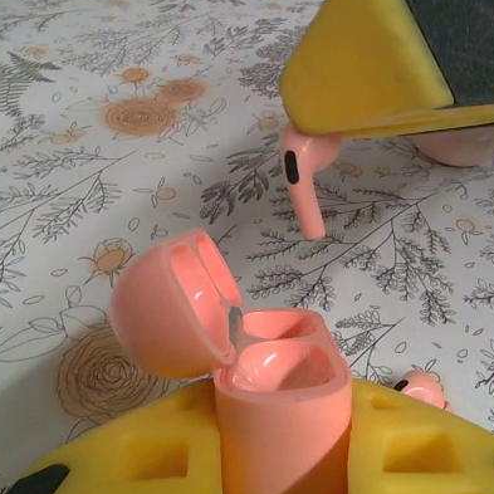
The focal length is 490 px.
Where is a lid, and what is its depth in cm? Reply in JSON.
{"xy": [176, 301], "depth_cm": 6.5}
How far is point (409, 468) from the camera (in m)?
0.07
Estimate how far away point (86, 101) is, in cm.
30.4
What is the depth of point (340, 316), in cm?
19.4
